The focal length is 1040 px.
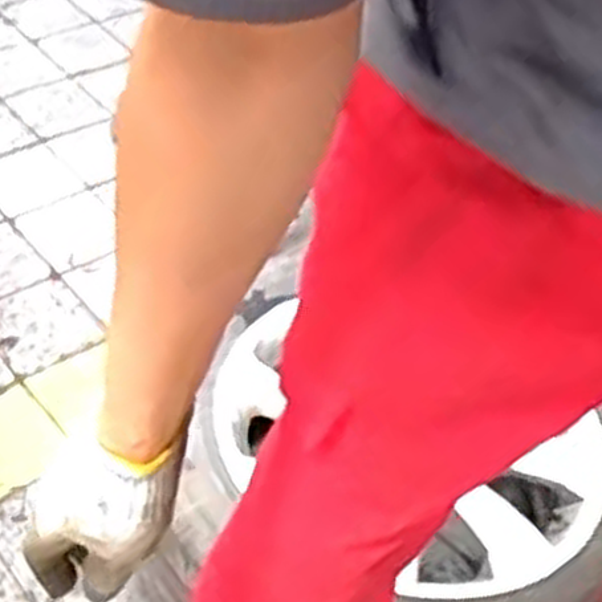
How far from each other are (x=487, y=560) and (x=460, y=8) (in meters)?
0.689

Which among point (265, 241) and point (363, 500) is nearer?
point (265, 241)

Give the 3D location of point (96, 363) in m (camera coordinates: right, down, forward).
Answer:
(-0.284, 0.087, 1.423)

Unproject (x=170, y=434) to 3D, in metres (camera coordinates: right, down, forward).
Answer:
(-0.071, 0.073, 0.563)

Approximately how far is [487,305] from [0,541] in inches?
32.61

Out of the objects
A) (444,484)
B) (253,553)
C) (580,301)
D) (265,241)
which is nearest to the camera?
(265,241)

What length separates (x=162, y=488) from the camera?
575 millimetres

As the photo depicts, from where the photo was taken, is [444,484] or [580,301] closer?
[580,301]

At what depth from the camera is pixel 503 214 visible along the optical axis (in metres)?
0.571

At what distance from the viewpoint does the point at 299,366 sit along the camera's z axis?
656mm

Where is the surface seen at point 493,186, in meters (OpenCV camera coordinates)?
(0.103, -0.062, 0.567)

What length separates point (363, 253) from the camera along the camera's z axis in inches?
23.35

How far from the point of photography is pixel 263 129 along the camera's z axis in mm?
431

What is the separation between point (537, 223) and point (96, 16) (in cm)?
169.7

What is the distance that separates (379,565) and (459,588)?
0.410 meters

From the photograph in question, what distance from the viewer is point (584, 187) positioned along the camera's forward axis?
0.565 metres

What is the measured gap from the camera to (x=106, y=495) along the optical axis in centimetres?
56.9

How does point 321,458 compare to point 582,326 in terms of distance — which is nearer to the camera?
point 582,326

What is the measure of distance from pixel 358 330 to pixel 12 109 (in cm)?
136.4

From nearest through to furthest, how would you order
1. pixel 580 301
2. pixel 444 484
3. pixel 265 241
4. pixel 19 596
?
pixel 265 241
pixel 580 301
pixel 444 484
pixel 19 596

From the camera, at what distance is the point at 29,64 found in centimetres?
194.1

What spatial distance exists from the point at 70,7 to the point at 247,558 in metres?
1.643

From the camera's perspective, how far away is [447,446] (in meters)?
0.630
